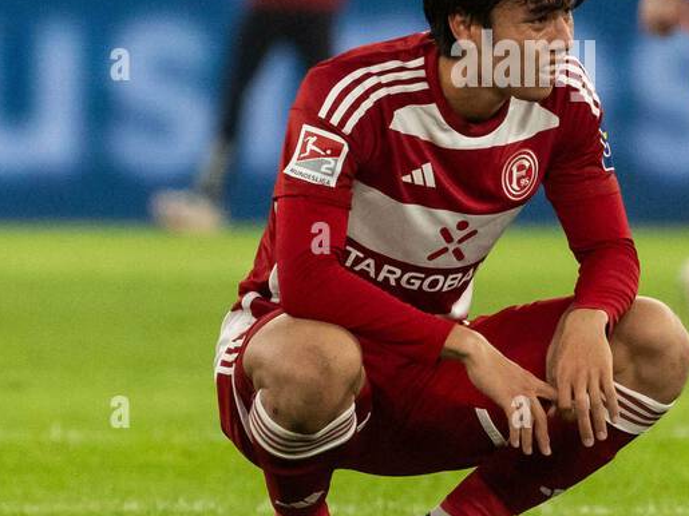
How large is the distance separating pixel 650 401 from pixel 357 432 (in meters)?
0.50

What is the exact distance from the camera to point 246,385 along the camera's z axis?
584 centimetres

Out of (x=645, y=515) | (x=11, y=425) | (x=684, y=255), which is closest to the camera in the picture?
(x=645, y=515)

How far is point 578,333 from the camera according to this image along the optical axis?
5750 mm

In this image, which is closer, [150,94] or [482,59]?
[482,59]

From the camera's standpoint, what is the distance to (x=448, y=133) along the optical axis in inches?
229

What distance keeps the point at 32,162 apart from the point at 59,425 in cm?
849

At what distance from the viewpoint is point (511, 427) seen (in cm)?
573

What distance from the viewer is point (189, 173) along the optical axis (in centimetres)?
1753

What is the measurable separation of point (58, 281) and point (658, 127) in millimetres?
4257

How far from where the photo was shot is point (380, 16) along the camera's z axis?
17590mm

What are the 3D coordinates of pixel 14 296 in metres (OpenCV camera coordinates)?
(-1.25, 0.14, 13.25)

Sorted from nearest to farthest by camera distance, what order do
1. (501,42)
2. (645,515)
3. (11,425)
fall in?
(501,42)
(645,515)
(11,425)

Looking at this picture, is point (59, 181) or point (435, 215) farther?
point (59, 181)

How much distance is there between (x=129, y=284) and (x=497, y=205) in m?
8.03

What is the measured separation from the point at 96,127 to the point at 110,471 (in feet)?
31.0

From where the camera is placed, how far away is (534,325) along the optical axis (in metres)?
5.97

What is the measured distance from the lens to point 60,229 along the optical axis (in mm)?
17478

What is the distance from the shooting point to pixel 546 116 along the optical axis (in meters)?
5.86

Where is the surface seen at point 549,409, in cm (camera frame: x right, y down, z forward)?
(35, 26, 587)

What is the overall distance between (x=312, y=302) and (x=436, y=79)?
432 mm

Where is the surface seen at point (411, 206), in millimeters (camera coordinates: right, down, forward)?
(114, -87, 5890)
